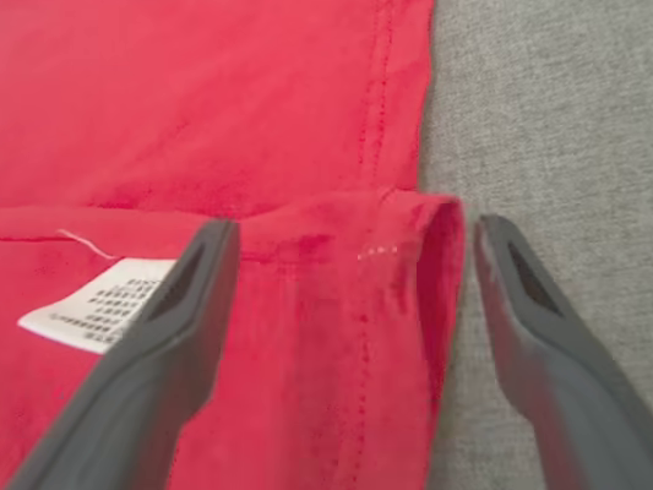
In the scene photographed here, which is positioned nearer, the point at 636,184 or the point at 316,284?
the point at 636,184

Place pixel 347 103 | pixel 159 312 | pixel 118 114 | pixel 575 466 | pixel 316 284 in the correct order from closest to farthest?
1. pixel 575 466
2. pixel 159 312
3. pixel 316 284
4. pixel 347 103
5. pixel 118 114

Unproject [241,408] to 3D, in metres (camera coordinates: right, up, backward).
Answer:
(-0.019, -0.037, -0.141)

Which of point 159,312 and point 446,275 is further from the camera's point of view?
point 446,275

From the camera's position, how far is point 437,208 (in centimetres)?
13.4

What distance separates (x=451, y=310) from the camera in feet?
0.434

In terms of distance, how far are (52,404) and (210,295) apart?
0.321 feet

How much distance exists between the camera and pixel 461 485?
0.115 meters

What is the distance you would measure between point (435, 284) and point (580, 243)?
0.033 meters

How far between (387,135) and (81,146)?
11.7 centimetres

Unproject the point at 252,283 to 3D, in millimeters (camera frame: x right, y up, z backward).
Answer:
(-18, -9, -151)

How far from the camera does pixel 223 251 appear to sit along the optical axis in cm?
10.4

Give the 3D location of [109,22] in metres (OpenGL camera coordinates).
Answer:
(-0.085, 0.089, -0.242)

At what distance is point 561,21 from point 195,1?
136 millimetres

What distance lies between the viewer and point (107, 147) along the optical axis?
208 millimetres

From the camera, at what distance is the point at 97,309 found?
0.156 metres

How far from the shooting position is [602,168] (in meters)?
0.126

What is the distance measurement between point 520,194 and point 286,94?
83 mm

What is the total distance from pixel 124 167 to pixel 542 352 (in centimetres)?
15.7

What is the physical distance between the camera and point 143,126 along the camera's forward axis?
0.204 meters

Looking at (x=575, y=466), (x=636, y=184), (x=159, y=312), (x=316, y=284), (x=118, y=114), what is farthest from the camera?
(x=118, y=114)

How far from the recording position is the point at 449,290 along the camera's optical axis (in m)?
0.134

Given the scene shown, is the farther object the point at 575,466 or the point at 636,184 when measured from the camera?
the point at 636,184
